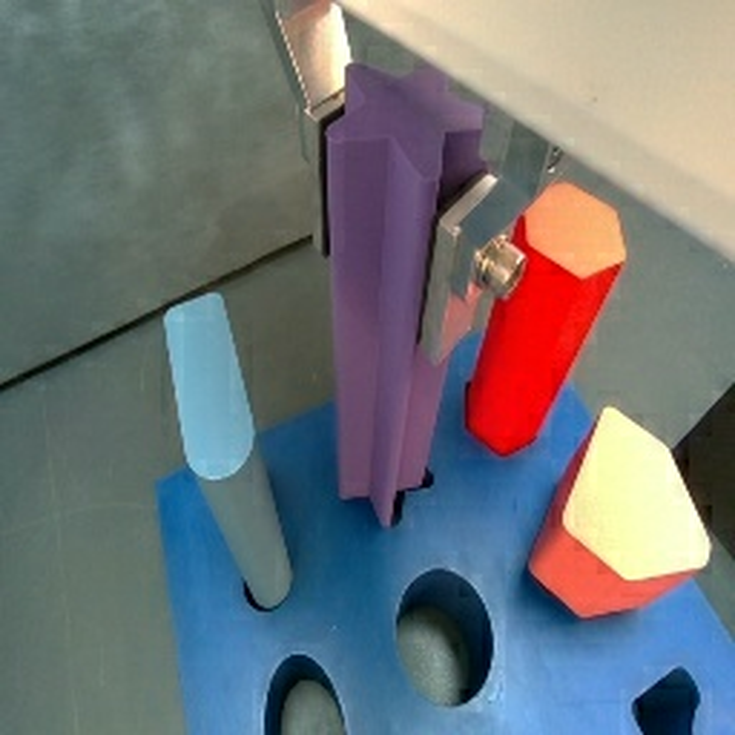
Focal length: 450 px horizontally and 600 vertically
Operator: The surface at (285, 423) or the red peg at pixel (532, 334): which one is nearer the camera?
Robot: the red peg at pixel (532, 334)
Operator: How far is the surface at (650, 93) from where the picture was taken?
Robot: 6.0 cm
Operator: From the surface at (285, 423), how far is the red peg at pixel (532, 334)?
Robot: 13.3 cm
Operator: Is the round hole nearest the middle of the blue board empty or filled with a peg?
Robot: Empty
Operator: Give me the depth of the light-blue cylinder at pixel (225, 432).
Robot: 13.1 cm
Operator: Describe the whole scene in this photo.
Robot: Metal gripper jaws hold a tall purple star-shaped peg over a blue board with shaped holes. A pale blue rounded peg, a red hexagonal peg and a reddish five-sided peg with a pale top also stand on the board. The surroundings are plain grey surfaces.
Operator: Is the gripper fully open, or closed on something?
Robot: Closed on something
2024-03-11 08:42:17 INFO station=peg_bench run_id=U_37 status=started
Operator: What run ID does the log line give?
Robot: U_37
